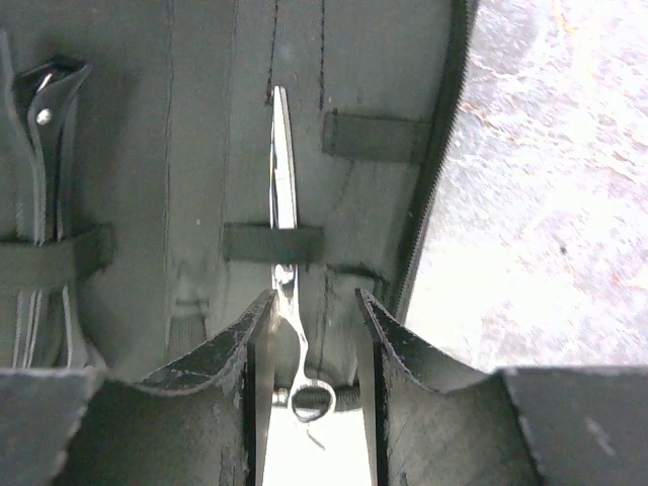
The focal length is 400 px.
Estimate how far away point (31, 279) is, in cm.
12.5
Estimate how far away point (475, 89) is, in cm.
15.8
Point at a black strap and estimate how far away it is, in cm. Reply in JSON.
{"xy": [51, 265], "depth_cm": 12.6}
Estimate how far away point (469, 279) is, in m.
0.185
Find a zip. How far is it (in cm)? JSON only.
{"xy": [453, 78], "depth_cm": 15.5}
